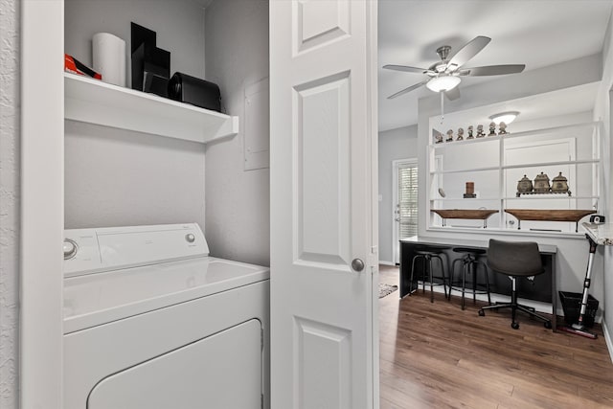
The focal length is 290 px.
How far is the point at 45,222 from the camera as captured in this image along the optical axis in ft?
1.81

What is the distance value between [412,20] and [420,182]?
2129 millimetres

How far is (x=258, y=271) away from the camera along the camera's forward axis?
1271mm

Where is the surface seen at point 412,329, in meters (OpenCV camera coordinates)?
(0.99, 1.16, 2.75)

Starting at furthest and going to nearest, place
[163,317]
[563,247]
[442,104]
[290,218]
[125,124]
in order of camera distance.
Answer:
1. [442,104]
2. [563,247]
3. [125,124]
4. [290,218]
5. [163,317]

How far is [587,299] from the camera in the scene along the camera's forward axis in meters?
2.82

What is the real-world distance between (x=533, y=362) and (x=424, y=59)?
9.65ft

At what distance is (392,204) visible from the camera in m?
5.95

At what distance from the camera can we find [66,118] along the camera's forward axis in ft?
4.19

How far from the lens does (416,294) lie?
12.6ft

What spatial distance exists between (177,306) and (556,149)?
554 cm

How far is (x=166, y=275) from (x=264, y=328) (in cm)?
47

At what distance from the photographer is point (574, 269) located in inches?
121

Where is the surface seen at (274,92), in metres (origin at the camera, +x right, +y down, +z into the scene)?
(-0.13, -0.47, 1.22)

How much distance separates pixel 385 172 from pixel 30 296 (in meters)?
5.96

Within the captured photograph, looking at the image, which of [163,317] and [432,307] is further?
[432,307]

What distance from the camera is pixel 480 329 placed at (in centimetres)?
275

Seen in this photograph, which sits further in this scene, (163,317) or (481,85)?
(481,85)

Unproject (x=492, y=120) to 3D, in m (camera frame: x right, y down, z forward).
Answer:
(2.74, -1.24, 4.32)

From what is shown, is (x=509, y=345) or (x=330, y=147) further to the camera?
(x=509, y=345)

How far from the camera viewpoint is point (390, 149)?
5980mm

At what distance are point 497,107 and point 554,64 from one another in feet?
2.20

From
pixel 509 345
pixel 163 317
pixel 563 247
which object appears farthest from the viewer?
pixel 563 247
